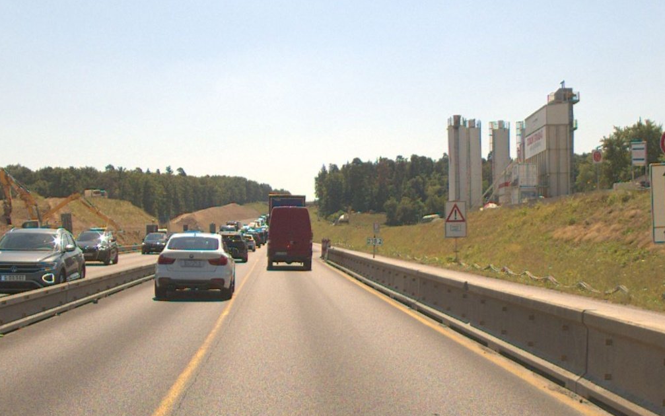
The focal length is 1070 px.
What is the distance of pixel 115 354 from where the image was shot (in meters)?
13.5

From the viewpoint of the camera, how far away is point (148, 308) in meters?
21.7

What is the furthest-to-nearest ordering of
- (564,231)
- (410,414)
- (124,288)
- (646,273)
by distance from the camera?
1. (564,231)
2. (646,273)
3. (124,288)
4. (410,414)

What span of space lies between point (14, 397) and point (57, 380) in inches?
49.4

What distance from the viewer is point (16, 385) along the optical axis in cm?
1064

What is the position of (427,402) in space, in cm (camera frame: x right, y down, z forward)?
(88, 171, 980)

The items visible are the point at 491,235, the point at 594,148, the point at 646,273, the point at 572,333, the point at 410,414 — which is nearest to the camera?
the point at 410,414

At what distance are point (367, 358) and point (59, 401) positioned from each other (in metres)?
4.79

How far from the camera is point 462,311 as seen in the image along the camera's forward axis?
1769cm

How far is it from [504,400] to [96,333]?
7984 millimetres

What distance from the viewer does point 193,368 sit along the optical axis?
12.2 m

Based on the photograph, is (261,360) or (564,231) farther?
(564,231)

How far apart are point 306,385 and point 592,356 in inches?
112

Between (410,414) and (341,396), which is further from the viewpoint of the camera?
(341,396)

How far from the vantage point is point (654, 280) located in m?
33.2

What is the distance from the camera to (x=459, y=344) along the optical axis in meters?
15.2

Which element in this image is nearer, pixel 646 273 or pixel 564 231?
pixel 646 273

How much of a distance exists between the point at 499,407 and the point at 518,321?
424cm

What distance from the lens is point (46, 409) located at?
9.13m

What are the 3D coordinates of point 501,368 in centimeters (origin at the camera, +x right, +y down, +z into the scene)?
(198, 179, 1247)

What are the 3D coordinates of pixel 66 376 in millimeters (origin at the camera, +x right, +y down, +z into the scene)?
(-2846, 1717, 11347)

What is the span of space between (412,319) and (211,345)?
592cm

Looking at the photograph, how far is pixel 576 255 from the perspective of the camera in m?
46.5
